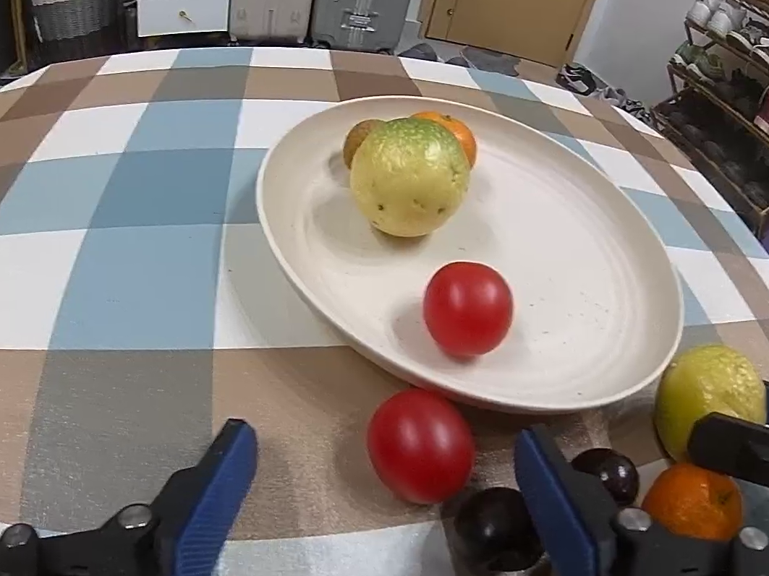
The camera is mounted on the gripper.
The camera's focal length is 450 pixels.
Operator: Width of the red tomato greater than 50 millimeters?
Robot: Nope
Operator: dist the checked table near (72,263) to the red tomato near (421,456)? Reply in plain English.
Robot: Roughly 146 millimeters in a straight line.
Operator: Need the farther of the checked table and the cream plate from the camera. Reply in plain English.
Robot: The cream plate, it's more distant.
